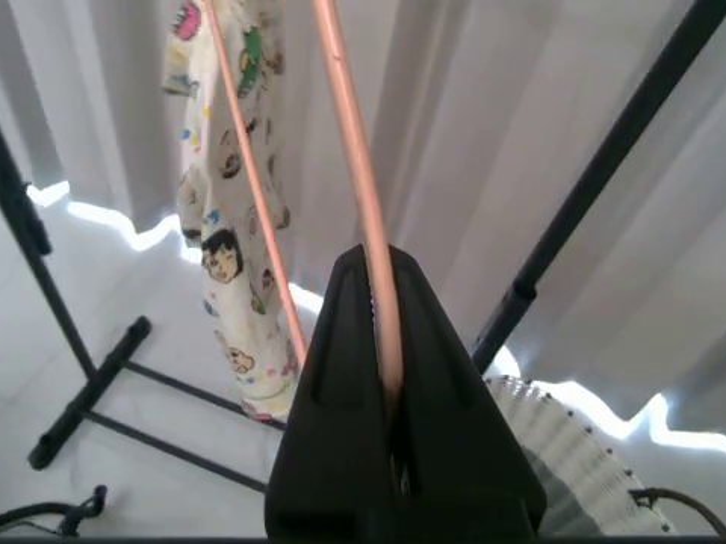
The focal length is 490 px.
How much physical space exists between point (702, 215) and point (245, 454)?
39.11 inches

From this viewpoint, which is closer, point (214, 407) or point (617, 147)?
point (617, 147)

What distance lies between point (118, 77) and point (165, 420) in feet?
2.55

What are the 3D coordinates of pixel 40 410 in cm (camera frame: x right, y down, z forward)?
(-74.0, 31.8, 107.2)

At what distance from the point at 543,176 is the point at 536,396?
386 millimetres

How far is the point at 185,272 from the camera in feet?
4.44

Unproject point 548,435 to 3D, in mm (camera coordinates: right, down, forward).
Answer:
(307, 273, 837)

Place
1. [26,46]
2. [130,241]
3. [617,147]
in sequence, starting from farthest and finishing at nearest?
1. [130,241]
2. [26,46]
3. [617,147]

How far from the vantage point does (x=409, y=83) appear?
0.86 meters

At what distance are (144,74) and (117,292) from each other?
577mm

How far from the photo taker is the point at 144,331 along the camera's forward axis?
4.023 ft

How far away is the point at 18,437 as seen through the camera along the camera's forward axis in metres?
1.03

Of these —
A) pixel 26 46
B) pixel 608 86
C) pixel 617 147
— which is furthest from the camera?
pixel 26 46

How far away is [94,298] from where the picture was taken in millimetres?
1261

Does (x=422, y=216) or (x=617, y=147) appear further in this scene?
(x=422, y=216)

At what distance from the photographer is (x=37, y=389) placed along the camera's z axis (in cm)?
109.9

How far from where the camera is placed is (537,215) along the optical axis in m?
0.97

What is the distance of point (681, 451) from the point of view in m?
1.30

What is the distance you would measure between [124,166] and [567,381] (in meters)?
1.23

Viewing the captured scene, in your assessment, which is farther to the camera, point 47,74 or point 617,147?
point 47,74

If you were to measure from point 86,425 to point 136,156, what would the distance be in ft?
2.13

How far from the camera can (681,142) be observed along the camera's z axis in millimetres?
769

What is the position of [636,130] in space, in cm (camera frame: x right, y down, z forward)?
(19.7, -10.3, 36.8)
